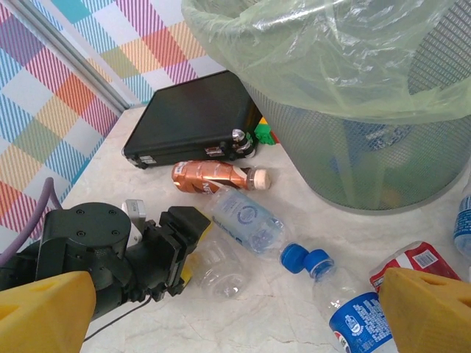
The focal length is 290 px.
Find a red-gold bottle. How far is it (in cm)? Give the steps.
Position in the image: (200, 176)
Edge pixels: (172, 178), (268, 175)
Size in pixels = √((268 − 172)² + (178 − 175)²) = 96 px
Physical size ≈ 16.3 cm
Depth = focal length × physical size ÷ size in pixels = 290 × 16.3 ÷ 96 = 49.2 cm
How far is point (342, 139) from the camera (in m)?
0.263
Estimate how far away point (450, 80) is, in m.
0.168
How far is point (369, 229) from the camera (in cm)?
35.1
